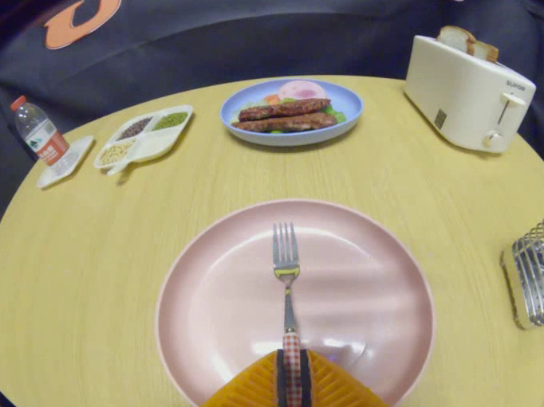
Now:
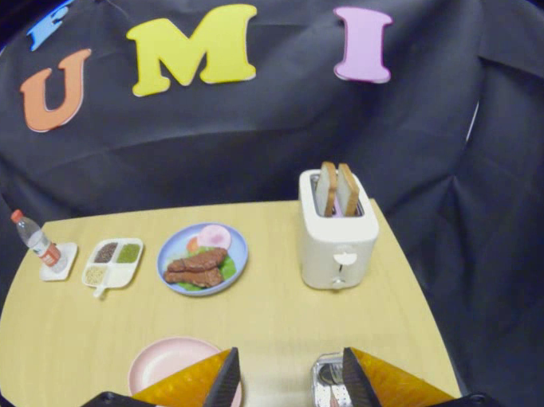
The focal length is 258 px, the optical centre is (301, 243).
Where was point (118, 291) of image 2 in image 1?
[151, 163]
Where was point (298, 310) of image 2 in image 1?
[450, 169]
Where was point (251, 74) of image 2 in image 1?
out of view
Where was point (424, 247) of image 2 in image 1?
hidden
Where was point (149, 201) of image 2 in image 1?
[194, 90]
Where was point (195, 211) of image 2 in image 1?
[263, 83]
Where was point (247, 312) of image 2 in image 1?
[382, 167]
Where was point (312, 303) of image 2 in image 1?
[461, 164]
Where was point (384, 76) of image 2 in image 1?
out of view
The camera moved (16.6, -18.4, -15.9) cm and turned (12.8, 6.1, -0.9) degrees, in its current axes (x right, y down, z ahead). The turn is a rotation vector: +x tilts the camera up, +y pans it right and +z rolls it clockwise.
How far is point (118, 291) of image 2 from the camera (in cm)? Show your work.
In image 1: (151, 163)
Lens distortion: too large to triangulate
Depth: about 45.2 cm
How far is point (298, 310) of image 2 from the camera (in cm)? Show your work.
In image 1: (450, 169)
Lens distortion: too large to triangulate
Depth: about 47.2 cm
